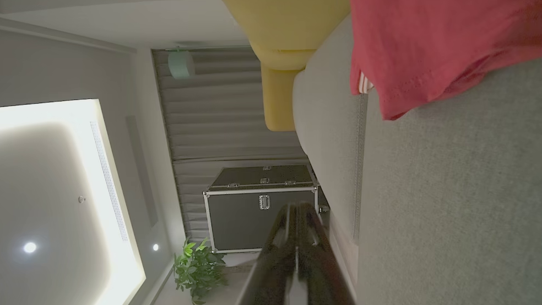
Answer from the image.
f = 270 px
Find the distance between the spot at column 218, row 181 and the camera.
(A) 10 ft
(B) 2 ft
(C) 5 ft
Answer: (A) 10 ft
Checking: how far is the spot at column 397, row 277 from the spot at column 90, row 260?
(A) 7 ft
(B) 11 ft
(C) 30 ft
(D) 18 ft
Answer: (B) 11 ft
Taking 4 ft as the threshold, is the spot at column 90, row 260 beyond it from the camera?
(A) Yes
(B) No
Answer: (A) Yes
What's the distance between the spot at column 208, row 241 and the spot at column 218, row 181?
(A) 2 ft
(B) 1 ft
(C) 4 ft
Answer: (C) 4 ft
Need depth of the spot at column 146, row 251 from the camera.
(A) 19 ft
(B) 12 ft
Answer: (B) 12 ft
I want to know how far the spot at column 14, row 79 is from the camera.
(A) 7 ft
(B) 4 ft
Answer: (A) 7 ft
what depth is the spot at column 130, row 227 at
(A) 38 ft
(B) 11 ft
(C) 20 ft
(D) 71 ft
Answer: (B) 11 ft
